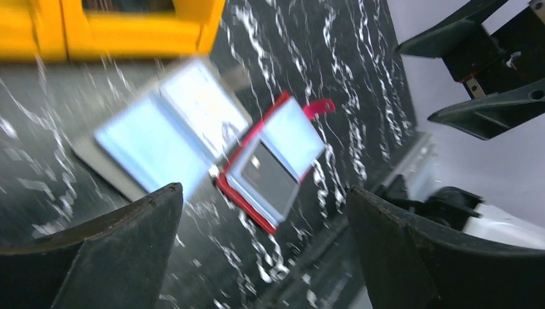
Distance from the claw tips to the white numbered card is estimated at 17 cm.
